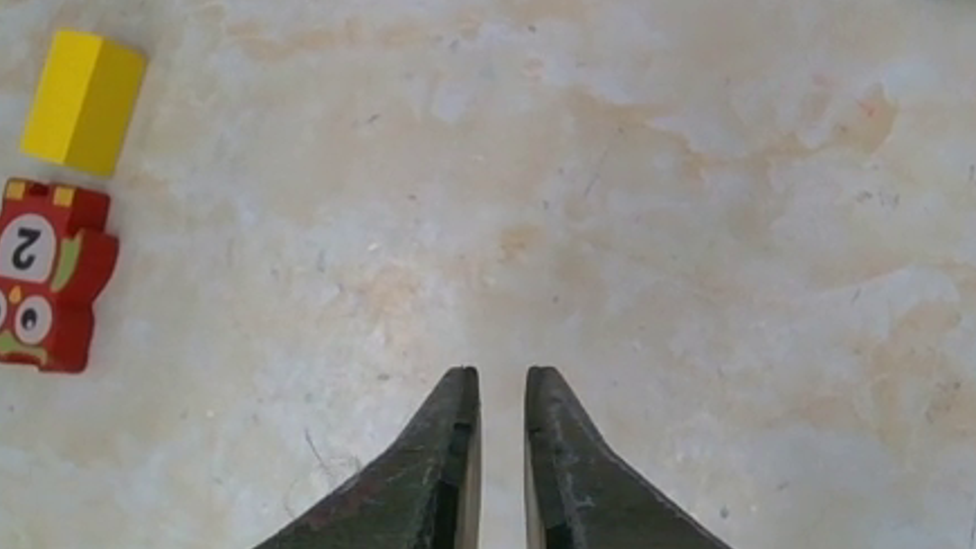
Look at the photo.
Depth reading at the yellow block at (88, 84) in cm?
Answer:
36.0
